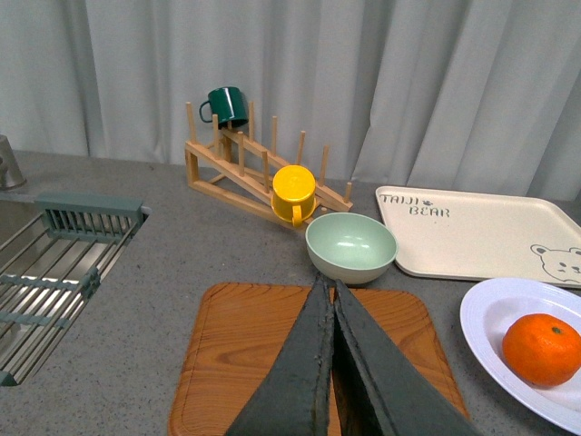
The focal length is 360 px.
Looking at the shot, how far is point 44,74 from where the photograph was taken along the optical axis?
731 millimetres

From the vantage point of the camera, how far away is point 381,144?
75.5 centimetres

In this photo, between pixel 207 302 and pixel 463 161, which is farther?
pixel 463 161

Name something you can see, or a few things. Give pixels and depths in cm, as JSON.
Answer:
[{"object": "sink", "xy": [54, 272], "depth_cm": 61.2}, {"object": "yellow mug", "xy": [294, 193], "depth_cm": 56.0}, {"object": "dark green mug", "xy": [225, 105], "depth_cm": 70.5}, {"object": "wooden rack", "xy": [239, 170], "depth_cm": 66.8}]

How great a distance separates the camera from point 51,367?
1.306ft

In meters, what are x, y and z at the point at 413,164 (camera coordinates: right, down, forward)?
(0.271, -0.129, 0.795)

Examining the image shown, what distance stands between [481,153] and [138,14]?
2.416 feet

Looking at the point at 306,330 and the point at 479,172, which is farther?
the point at 479,172

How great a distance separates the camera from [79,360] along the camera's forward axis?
0.407m

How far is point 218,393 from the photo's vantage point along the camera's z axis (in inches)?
14.59

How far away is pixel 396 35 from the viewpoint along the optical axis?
2.082 ft

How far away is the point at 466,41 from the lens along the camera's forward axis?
631 millimetres

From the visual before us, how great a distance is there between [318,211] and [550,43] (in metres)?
0.509

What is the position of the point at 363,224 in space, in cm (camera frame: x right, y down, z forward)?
(11.8, 0.2, 58.7)

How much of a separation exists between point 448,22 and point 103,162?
76.1 cm

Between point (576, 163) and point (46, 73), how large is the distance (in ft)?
3.695

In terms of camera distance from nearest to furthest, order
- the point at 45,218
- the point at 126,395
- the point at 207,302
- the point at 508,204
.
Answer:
the point at 126,395
the point at 207,302
the point at 45,218
the point at 508,204

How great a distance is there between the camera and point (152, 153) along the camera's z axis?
2.696 feet
